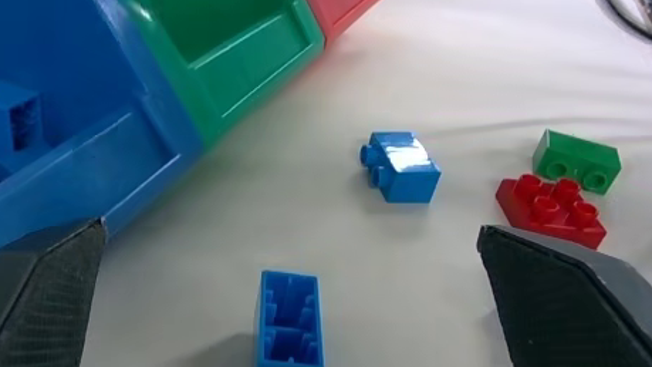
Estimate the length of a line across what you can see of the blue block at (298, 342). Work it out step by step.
True span ≈ 1.6 cm
Endpoints: (256, 339), (321, 344)
Span in the image = √((321 − 256)² + (344 − 339)²) = 65 px
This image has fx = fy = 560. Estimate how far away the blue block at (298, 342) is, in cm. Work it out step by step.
Distance from the camera = focal length × true span ÷ span in the image = 560 × 1.6 ÷ 65 = 13.8 cm
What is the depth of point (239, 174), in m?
0.235
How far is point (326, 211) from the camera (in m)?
0.225
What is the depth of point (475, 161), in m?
0.271
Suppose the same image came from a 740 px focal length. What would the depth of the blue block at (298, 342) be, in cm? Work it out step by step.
Distance from the camera = focal length × true span ÷ span in the image = 740 × 1.6 ÷ 65 = 18.2 cm
